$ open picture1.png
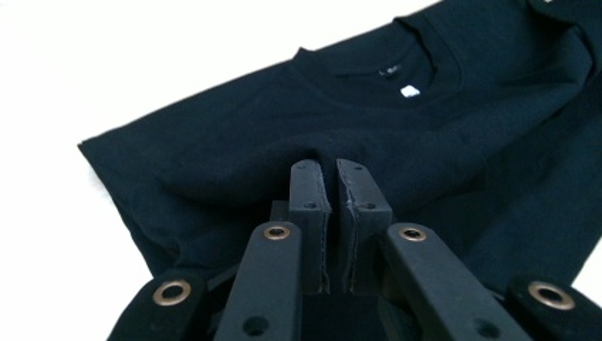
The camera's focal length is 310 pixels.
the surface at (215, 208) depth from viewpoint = 18 centimetres
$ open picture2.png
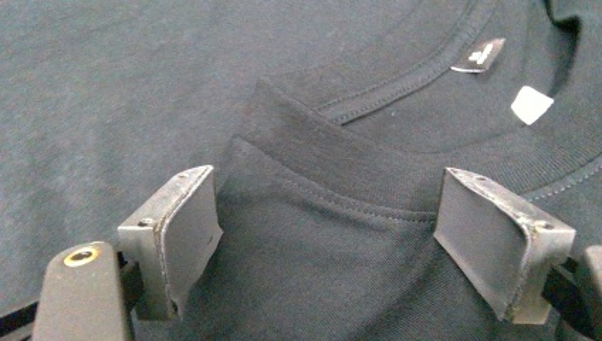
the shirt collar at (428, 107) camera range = 12 centimetres
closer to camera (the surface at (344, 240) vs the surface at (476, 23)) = The surface at (344, 240)
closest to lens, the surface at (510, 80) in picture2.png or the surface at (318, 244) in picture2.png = The surface at (318, 244) in picture2.png
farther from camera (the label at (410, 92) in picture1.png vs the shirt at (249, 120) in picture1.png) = The label
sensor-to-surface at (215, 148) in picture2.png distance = 12 centimetres
